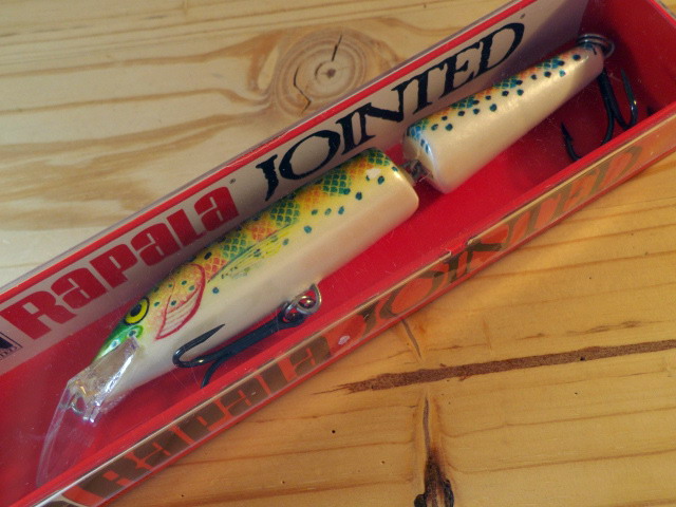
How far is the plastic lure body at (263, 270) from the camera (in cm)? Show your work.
Opposite edges: (71, 400), (412, 182)
Actual size ≈ 8.1 cm
Size in pixels = sqrt((412 - 71)^2 + (400 - 182)^2) = 405 px
Focal length ≈ 740 px
Distance = focal length * actual size / size in pixels = 740 * 8.1 / 405 = 14.8 cm
